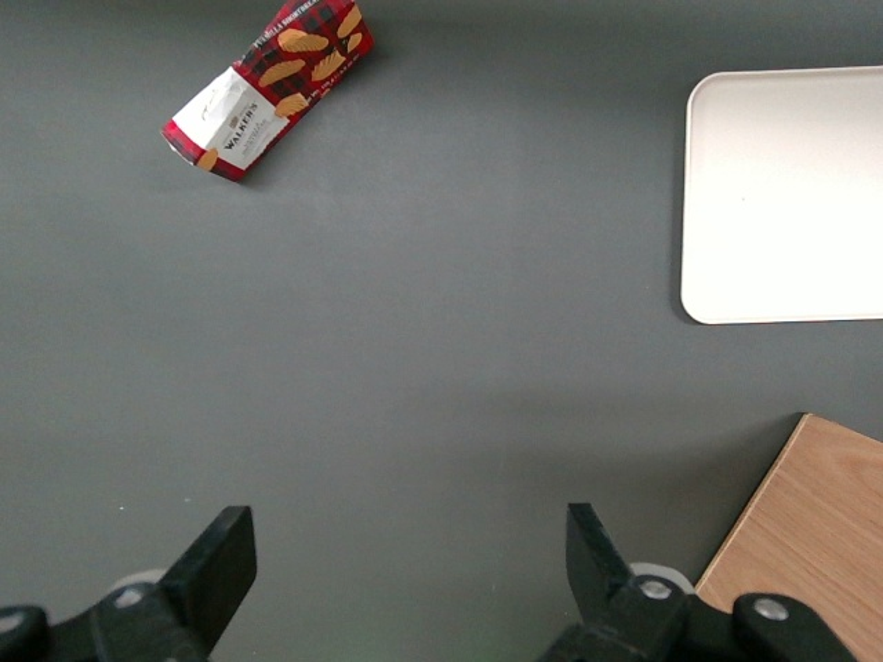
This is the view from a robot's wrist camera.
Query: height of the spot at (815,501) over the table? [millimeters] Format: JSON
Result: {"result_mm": 87}
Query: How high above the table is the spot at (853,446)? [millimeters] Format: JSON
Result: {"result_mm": 84}
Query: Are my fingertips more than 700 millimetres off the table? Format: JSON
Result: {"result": false}
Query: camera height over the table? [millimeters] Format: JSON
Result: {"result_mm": 606}
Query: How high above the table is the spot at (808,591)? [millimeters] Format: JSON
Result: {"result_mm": 134}
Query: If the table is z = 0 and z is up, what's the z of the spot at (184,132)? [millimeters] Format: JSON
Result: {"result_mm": 106}
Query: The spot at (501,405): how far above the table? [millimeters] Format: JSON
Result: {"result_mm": 0}
